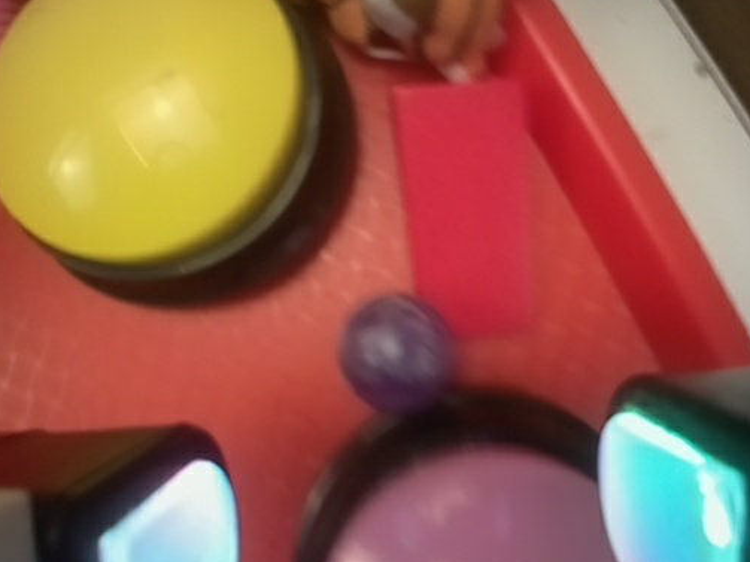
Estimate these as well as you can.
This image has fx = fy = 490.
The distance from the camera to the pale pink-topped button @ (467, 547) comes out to nine centimetres.
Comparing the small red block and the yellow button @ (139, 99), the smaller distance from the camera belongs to the yellow button.
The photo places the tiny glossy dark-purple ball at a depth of ten centimetres.
